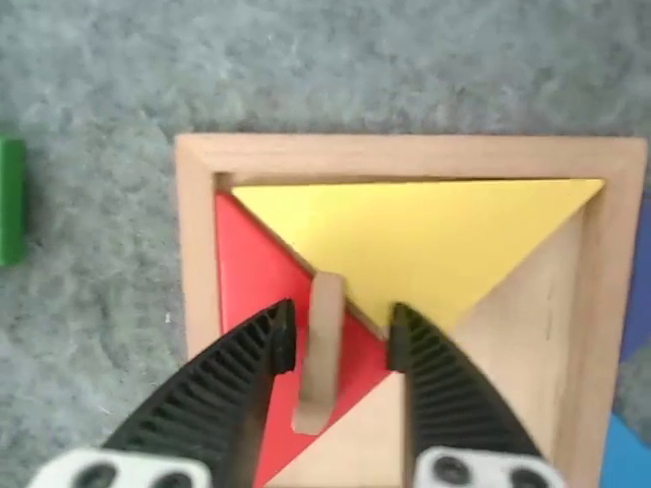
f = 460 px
[request] Report the depth value at pixel (121, 132). Measure in cm. Leave out the unit.
[reply] 13.3
[request] If you stretched a string from pixel (271, 28) straight to pixel (334, 199), how long would it be in cm? Leave out the unit.
[reply] 5.0
[request] Find the distance between pixel (273, 440) and the camera. Measure in cm. Leave out the unit.
[reply] 14.5
